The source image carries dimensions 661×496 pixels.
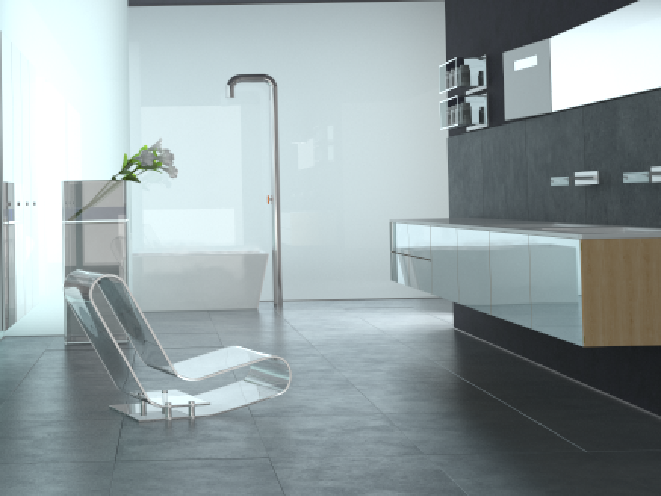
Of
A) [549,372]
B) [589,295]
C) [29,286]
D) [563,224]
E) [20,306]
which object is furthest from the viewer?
[29,286]

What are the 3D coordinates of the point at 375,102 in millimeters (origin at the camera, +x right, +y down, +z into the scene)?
(569, -1852, 17094)

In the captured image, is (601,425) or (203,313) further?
(203,313)

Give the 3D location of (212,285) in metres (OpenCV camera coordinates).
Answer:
(-1.38, 0.43, 15.73)

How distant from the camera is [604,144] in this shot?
8700mm

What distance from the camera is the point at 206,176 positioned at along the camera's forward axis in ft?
55.3

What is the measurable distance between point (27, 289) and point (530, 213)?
424cm

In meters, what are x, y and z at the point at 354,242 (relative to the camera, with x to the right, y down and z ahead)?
(0.29, -0.07, 17.12)

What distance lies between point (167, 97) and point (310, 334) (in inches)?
202

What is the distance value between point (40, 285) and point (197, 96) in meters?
4.69

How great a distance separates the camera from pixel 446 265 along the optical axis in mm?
10003

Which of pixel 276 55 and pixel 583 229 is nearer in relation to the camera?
pixel 583 229

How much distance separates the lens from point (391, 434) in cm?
745

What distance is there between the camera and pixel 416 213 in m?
17.2

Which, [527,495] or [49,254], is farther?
[49,254]

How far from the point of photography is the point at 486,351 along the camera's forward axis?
37.3 ft

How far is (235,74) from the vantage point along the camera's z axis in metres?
16.8

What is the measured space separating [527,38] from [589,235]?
3.87m

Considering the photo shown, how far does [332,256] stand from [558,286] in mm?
9908

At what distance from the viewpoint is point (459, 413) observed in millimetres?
8167

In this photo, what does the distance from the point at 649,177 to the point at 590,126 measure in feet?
5.15

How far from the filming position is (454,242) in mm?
9719

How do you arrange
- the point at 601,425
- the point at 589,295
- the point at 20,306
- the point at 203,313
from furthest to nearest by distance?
1. the point at 203,313
2. the point at 20,306
3. the point at 601,425
4. the point at 589,295
